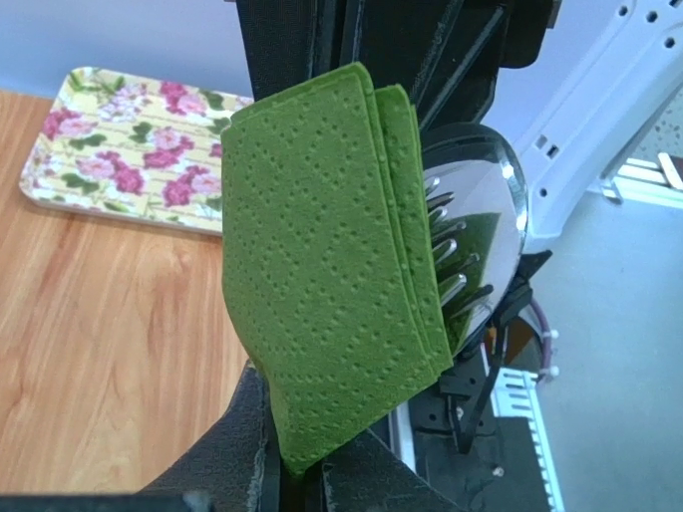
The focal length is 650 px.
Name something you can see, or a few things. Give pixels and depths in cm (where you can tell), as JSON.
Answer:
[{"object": "spoon", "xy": [491, 180]}, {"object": "paper napkin", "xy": [331, 257], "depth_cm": 9.3}, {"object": "fork", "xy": [450, 251]}]

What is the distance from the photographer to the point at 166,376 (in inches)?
19.26

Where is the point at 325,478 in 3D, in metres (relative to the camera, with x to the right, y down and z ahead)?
(-0.002, 0.029, 0.082)

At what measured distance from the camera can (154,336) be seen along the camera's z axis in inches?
20.10

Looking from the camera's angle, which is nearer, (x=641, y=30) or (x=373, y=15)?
(x=373, y=15)

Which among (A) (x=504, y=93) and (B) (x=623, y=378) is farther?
(A) (x=504, y=93)

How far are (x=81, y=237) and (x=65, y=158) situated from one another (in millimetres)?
99

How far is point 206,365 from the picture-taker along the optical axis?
50.5 centimetres

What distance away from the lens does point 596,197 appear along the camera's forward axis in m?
0.799

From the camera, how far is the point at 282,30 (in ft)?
0.365

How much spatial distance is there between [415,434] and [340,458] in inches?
17.29

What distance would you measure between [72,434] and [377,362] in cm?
41.2

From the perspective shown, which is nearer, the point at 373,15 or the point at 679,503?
the point at 373,15

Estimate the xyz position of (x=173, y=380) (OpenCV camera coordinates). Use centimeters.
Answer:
(-13.0, 9.6, 48.8)

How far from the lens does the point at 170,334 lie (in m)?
0.515

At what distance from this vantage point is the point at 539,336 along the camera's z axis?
24.11 inches

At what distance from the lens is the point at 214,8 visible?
693 mm

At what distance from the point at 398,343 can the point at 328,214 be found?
0.81 inches
